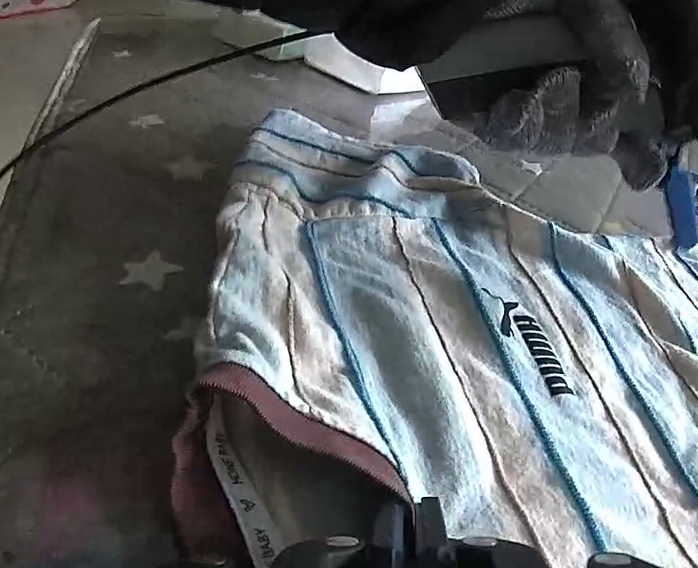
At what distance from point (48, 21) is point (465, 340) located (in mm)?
3068

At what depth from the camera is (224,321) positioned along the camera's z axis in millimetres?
192

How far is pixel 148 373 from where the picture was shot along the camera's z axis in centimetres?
19.5

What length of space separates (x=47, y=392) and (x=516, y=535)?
0.154 metres

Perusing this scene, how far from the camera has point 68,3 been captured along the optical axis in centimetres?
259.9

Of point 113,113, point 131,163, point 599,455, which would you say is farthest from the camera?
point 113,113

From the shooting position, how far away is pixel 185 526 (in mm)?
149

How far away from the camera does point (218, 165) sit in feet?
1.037

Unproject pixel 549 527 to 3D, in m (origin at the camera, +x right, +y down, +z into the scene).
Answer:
(0.061, 0.074, 0.170)

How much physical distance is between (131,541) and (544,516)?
0.123 metres

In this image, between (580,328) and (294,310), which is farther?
(580,328)

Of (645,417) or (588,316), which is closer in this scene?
(645,417)

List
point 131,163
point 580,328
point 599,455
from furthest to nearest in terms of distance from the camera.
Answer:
point 131,163 → point 580,328 → point 599,455

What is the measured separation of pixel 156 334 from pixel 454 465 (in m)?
0.112

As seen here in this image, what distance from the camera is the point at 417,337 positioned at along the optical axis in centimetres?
22.2

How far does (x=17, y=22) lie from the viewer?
8.361ft

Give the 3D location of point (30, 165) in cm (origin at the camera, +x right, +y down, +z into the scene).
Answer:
(-16.4, -6.5, 28.4)

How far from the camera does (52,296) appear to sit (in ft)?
0.699

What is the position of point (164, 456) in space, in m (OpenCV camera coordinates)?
(-0.055, 0.050, 0.171)

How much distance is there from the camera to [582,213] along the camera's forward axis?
1.253 ft

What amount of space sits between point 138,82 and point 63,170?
0.132m

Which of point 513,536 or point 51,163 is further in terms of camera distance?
point 51,163

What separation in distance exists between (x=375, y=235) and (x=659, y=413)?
0.146 m
